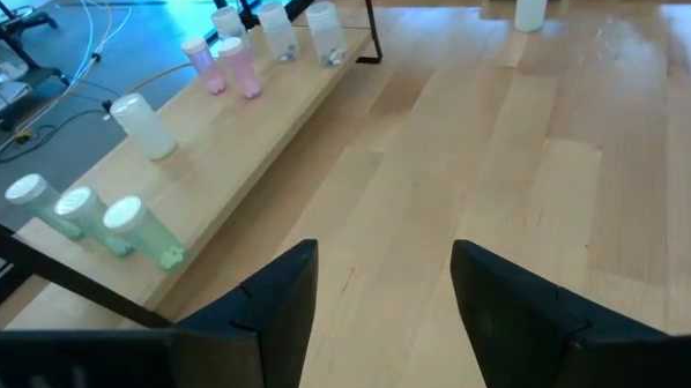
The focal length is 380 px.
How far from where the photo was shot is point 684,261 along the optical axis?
0.822 ft

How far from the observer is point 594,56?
0.413 m

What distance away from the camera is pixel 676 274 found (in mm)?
247

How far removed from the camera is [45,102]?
2769 millimetres

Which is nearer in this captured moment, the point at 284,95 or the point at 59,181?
the point at 284,95

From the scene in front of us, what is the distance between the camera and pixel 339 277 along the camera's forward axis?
30.3cm

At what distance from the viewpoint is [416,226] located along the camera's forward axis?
31.9 cm

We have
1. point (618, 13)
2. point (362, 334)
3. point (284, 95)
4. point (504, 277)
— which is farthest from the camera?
point (618, 13)

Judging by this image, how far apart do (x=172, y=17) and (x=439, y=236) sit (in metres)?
3.848

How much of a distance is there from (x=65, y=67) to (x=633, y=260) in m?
3.983

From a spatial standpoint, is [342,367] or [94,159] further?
[94,159]

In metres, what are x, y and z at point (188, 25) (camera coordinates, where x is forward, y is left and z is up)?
(3.167, 1.323, 1.421)

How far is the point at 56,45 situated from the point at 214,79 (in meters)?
4.137

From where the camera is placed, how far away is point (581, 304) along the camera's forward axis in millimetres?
67

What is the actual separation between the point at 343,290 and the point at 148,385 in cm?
26.5

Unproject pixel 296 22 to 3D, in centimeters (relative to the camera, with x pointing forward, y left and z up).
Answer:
(64.2, 8.4, 29.4)

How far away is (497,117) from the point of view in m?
0.384

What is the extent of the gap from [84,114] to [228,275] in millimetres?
2792

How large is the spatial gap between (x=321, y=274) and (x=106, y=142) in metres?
2.377

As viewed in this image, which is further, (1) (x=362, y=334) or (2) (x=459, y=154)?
(2) (x=459, y=154)

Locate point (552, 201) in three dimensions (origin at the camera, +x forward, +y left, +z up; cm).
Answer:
(30.4, -17.1, -0.6)

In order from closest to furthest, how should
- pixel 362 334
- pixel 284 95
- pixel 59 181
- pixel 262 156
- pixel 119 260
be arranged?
pixel 362 334
pixel 119 260
pixel 262 156
pixel 284 95
pixel 59 181

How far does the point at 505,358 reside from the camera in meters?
0.075
